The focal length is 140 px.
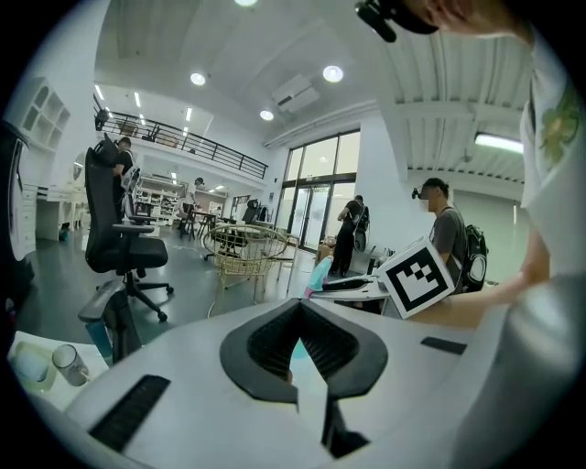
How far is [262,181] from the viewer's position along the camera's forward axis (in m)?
5.665

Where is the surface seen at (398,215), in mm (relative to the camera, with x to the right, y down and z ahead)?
(2233, -364, 2526)

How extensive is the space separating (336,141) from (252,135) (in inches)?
144.88

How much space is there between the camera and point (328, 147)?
4198 millimetres

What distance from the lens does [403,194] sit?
2.460 m

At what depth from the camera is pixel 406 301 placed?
11.5cm

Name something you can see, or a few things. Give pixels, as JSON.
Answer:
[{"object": "bottle", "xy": [319, 272]}]

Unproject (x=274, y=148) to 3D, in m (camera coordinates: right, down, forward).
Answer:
(-0.904, -3.841, 5.714)

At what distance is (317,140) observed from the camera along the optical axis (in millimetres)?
4486

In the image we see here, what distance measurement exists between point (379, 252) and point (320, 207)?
7.950 ft

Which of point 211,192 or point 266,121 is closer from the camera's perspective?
point 266,121

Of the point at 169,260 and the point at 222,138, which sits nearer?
the point at 169,260

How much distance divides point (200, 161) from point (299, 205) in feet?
12.693

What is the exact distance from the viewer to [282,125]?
4864mm

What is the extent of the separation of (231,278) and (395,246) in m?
3.073

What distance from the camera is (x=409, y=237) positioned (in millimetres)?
2357

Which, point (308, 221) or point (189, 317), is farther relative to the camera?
point (308, 221)

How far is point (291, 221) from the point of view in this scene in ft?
16.610
